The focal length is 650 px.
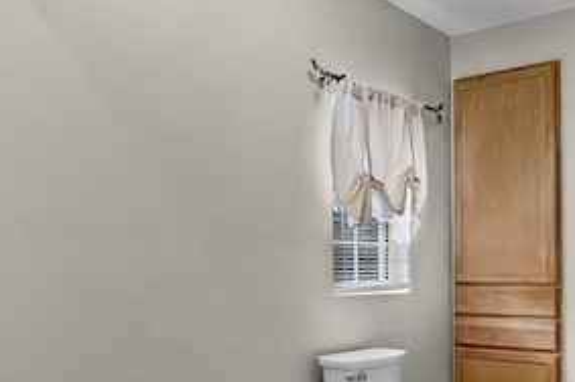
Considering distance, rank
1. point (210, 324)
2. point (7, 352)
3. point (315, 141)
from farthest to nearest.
point (315, 141) → point (210, 324) → point (7, 352)

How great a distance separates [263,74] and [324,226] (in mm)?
672

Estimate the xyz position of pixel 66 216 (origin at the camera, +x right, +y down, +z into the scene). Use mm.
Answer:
(-631, 84, 2016)

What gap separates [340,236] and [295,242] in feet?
1.14

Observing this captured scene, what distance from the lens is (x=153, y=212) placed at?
2217mm

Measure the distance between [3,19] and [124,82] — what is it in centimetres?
37

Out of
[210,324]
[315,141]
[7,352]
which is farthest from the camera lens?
[315,141]

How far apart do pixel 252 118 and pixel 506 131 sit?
1536 mm

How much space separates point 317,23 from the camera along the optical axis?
2.88 m

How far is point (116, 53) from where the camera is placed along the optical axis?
219cm

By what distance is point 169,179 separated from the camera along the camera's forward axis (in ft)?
7.47

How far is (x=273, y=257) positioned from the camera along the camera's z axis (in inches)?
101

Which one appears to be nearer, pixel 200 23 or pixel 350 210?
pixel 200 23

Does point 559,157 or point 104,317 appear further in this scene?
point 559,157

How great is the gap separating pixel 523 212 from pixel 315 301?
1.30 m

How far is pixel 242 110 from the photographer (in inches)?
99.4

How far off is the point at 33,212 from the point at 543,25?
2.64 m

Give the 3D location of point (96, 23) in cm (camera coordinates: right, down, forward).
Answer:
(-56, -50, 215)

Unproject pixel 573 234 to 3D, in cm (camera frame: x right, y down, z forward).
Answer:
(145, 22, 310)

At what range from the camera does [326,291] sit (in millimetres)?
2764

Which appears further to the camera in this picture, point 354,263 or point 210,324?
point 354,263

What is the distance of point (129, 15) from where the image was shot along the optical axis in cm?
223

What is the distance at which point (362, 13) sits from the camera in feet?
10.2
